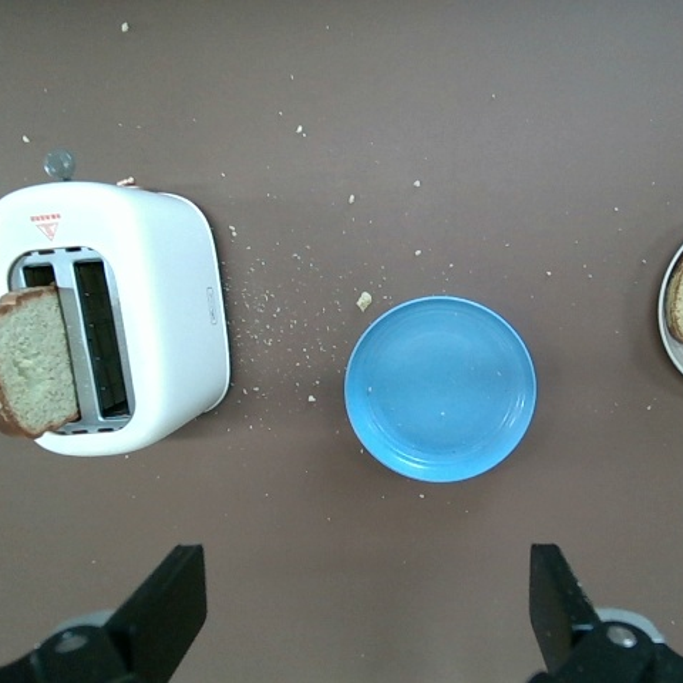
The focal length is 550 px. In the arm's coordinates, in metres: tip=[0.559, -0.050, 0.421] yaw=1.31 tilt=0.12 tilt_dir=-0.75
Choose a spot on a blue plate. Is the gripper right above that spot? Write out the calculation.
Blue plate: at (438, 373)
Spot straight below the gripper: (418, 329)
Offset right in the picture ≈ 0.022 m
Offset up in the picture ≈ -0.048 m
Picture right, in the arm's axes = (cos(yaw), sin(yaw)) = (cos(1.31), sin(1.31)) = (0.258, 0.966)
Picture up, in the arm's axes = (-sin(yaw), cos(yaw)) = (-0.966, 0.258)
Move = offset right × picture right + offset up × picture up = 0.022 × (0.258, 0.966) + (-0.048) × (-0.966, 0.258) = (0.052, 0.009) m
Target = tip + move = (0.559, -0.050) + (0.052, 0.009) = (0.611, -0.041) m
Distance to move = √(0.052² + 0.009²) = 0.053 m
Lined up (within 0.02 m)? 0.053 ≥ 0.02, so no
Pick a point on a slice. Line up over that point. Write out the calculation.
Slice: at (19, 359)
Spot straight below the gripper: (418, 329)
Offset right in the picture ≈ -0.279 m
Offset up in the picture ≈ 0.014 m (measured parallel to the ground, though from here the point appears below the landing spot)
Picture right, in the arm's axes = (cos(yaw), sin(yaw)) = (cos(1.31), sin(1.31)) = (0.258, 0.966)
Picture up, in the arm's axes = (-sin(yaw), cos(yaw)) = (-0.966, 0.258)
Move = offset right × picture right + offset up × picture up = -0.279 × (0.258, 0.966) + 0.014 × (-0.966, 0.258) = (-0.086, -0.266) m
Target = tip + move = (0.559, -0.050) + (-0.086, -0.266) = (0.473, -0.316) m
Distance to move = √((-0.086)² + (-0.266)²) = 0.280 m
Already lined up (within 0.02 m)? 0.280 ≥ 0.02, so no
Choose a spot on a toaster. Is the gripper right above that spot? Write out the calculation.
Toaster: at (125, 255)
Spot straight below the gripper: (418, 329)
Offset right in the picture ≈ -0.220 m
Offset up in the picture ≈ 0.085 m
Picture right, in the arm's axes = (cos(yaw), sin(yaw)) = (cos(1.31), sin(1.31)) = (0.258, 0.966)
Picture up, in the arm's axes = (-sin(yaw), cos(yaw)) = (-0.966, 0.258)
Move = offset right × picture right + offset up × picture up = -0.220 × (0.258, 0.966) + 0.085 × (-0.966, 0.258) = (-0.139, -0.191) m
Target = tip + move = (0.559, -0.050) + (-0.139, -0.191) = (0.420, -0.241) m
Distance to move = √((-0.139)² + (-0.191)²) = 0.236 m
Lined up (within 0.02 m)? 0.236 ≥ 0.02, so no
